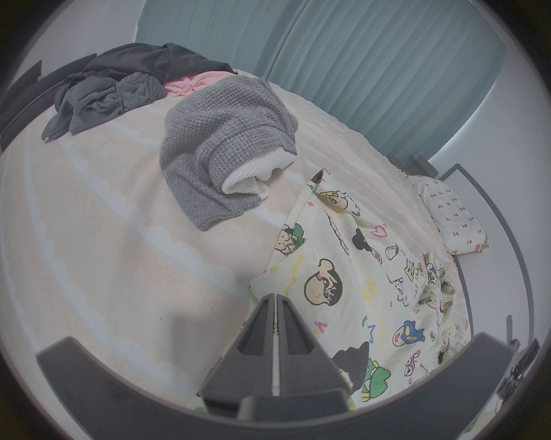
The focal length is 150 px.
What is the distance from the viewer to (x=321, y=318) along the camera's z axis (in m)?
0.101

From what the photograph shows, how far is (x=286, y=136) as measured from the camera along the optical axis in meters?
0.170

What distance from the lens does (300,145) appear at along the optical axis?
280 millimetres

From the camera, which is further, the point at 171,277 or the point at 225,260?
the point at 225,260

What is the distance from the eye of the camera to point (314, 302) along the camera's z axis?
4.20 inches

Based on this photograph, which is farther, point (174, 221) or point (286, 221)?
point (286, 221)

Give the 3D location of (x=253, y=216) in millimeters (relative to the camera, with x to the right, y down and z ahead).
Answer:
(-20, -3, 141)

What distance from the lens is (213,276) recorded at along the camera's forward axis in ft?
0.316

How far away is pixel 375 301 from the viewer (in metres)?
0.125

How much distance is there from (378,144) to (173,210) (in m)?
1.595

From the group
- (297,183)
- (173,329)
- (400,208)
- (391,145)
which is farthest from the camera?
(391,145)

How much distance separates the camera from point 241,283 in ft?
0.330

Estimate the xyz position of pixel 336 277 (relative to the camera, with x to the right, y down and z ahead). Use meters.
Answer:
(0.058, 0.053, 0.126)

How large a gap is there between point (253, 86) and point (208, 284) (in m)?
0.180

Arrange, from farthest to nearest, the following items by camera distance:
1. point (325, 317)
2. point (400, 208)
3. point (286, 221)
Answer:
1. point (400, 208)
2. point (286, 221)
3. point (325, 317)

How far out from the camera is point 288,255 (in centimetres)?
12.2

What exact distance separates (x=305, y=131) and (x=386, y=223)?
288mm

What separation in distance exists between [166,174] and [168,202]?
0.090 feet

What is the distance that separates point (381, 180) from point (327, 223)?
34.8 centimetres

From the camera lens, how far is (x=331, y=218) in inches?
6.69

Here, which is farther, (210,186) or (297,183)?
(297,183)

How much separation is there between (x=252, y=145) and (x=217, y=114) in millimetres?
37

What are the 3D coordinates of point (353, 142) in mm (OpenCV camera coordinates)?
(350, -341, 565)
